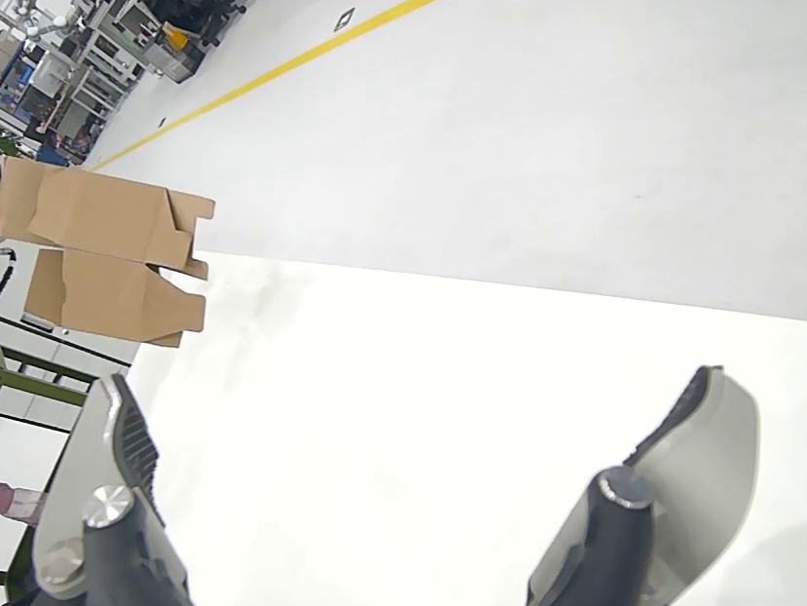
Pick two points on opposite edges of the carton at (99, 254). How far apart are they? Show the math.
Physical span ~ 15.3 cm
Edges: (85, 330), (115, 178)
Span in pixels = sqrt((115 - 85)**2 + (330 - 178)**2) = 155 px
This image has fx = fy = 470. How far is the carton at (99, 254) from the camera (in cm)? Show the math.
Depth = focal length * physical span / span in pixels = 470 * 15.3 / 155 = 46.4 cm
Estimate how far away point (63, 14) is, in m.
4.483
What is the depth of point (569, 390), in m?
0.297
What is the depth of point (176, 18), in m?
3.484
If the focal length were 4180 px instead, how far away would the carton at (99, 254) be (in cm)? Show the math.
Depth = focal length * physical span / span in pixels = 4180 * 15.3 / 155 = 412.6 cm
